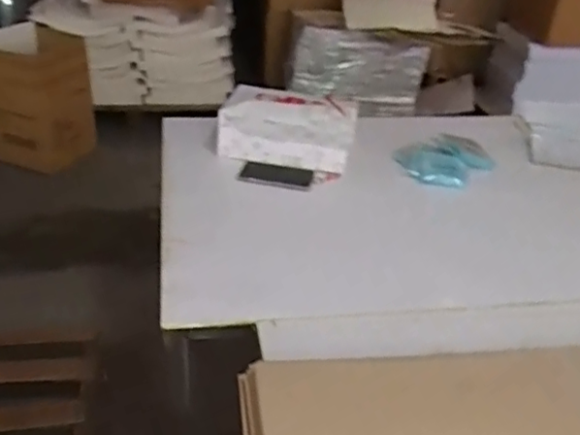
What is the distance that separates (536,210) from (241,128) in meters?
0.726

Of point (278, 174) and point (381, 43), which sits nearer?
point (278, 174)

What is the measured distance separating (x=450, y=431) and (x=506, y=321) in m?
0.224

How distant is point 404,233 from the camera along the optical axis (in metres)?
1.471

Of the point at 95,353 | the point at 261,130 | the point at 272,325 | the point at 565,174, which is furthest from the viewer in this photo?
the point at 95,353

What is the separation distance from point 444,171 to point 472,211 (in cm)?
13.8

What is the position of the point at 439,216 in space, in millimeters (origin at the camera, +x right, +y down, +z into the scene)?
(357, -3, 1465)

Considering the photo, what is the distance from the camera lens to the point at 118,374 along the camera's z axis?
1720mm

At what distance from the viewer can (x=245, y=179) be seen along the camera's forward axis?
1.346 meters

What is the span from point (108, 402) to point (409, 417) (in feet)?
3.727

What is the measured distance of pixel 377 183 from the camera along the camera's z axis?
4.610 ft

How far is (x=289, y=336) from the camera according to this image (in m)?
0.955

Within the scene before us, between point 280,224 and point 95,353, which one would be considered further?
point 95,353

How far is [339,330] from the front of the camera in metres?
0.965

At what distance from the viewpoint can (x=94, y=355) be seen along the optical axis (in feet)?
5.817

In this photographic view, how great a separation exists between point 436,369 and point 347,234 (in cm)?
62.2

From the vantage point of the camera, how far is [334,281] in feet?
4.895

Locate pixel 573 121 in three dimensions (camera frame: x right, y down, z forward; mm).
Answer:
(799, -269, 1735)

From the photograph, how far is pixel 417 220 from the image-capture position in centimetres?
146.5

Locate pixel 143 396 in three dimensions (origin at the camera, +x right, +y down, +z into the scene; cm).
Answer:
(-42.2, 51.4, 177.0)

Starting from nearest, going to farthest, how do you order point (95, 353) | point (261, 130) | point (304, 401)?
point (304, 401)
point (261, 130)
point (95, 353)

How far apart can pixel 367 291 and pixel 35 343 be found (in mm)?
1005

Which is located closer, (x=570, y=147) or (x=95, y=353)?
(x=570, y=147)
